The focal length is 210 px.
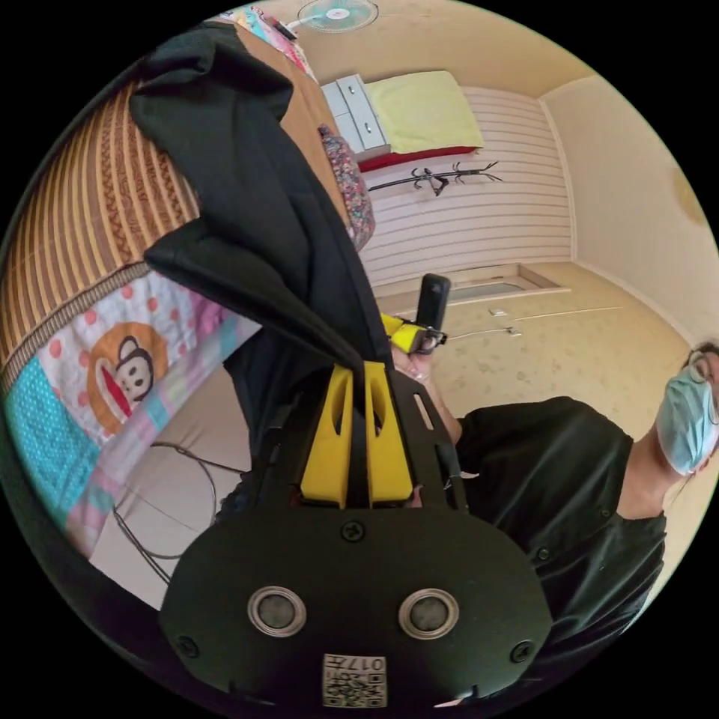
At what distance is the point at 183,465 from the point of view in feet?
1.882

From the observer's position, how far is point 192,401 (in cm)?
68.2

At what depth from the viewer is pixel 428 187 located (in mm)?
1866

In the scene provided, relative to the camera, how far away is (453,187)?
1.811m

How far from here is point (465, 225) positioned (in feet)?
6.972

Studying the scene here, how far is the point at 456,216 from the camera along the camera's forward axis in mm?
2066

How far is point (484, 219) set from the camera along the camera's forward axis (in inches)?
79.44
